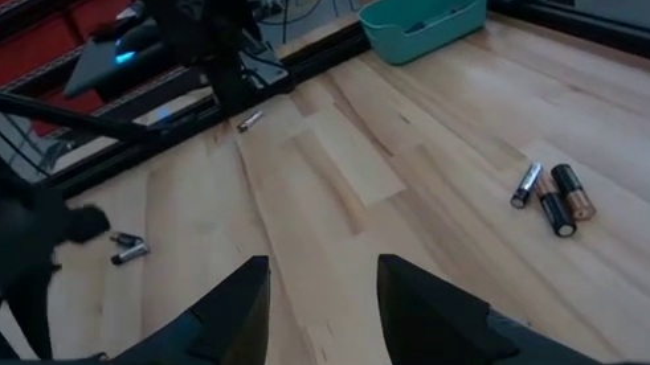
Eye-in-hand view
Fingertips: closer than 700 mm to the battery @ column 567, row 180? True or false? -> true
